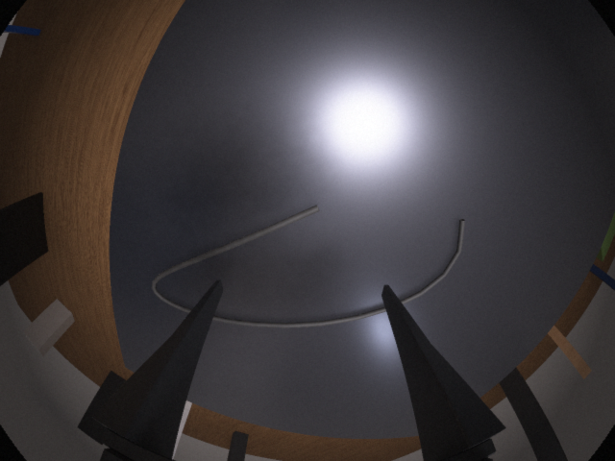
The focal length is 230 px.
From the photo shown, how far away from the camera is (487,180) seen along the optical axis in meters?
0.153

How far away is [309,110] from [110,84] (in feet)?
4.034

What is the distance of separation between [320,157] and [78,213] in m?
1.583

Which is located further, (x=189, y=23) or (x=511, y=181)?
(x=511, y=181)

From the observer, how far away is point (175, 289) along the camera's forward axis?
19.9 cm

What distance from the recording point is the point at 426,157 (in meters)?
0.150

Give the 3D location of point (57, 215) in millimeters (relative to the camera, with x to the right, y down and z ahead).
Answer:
(-1753, -104, 874)

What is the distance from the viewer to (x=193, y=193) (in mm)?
163

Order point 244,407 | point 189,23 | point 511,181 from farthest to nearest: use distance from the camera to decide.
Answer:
point 244,407
point 511,181
point 189,23

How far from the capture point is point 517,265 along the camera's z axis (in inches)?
7.37

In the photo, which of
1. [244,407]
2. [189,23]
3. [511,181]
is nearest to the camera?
[189,23]

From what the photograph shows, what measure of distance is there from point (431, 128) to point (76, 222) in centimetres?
172.5

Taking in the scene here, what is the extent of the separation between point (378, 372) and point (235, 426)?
2.743m

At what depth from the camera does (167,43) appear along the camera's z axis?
0.114 metres

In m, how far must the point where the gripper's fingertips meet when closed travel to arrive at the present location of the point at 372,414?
0.383

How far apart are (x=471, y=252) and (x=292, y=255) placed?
17.2 cm

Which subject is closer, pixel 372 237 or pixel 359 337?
pixel 372 237

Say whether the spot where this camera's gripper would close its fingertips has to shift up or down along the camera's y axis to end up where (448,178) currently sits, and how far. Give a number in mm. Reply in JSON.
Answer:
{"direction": "up", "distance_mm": 73}

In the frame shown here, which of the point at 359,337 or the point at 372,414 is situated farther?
the point at 372,414

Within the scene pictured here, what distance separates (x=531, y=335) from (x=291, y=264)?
49.3 cm

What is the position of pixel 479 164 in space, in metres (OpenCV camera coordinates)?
(0.147, -0.056, 0.149)

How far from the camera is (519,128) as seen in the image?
0.132 m

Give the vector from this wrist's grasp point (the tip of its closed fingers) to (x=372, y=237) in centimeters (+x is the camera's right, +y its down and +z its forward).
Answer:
(5.4, -2.5, 5.9)

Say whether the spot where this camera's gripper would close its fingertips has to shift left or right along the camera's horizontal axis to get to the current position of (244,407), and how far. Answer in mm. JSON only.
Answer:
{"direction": "left", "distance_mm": 107}

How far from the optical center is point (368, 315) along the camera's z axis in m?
0.200

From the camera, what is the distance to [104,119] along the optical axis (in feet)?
2.260

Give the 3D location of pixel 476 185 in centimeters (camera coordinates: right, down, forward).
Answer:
(14.7, -3.9, 15.6)
